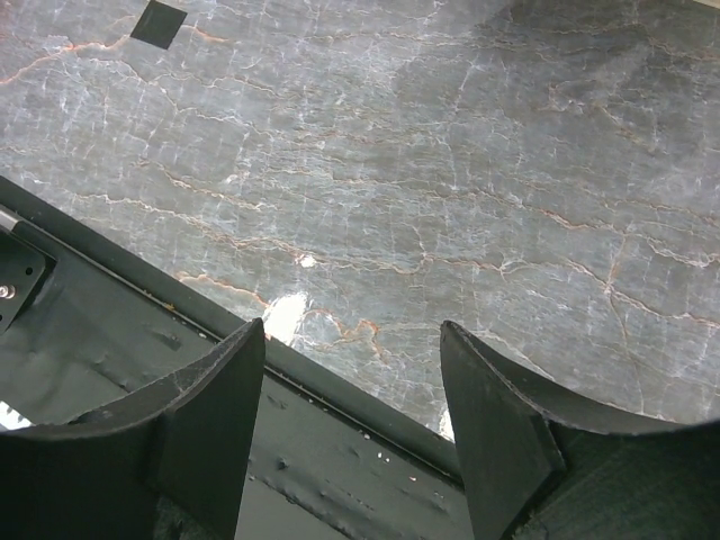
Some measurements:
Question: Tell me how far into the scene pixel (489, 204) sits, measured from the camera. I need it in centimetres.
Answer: 30.6

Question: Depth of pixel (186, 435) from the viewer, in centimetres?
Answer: 8.0

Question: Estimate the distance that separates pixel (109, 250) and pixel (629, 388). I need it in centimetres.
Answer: 37.7

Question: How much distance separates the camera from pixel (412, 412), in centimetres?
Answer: 28.8

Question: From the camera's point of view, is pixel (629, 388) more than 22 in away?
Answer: No

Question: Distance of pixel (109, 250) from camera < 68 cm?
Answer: Yes

